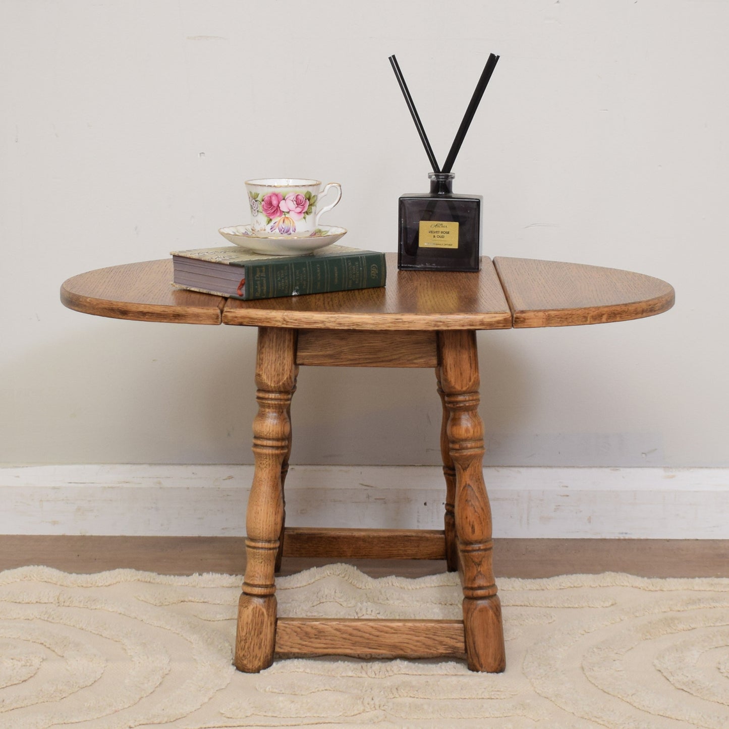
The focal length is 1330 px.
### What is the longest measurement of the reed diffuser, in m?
0.26 m.

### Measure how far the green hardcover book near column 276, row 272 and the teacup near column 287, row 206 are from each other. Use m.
0.10 m.

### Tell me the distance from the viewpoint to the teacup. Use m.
1.43 m.

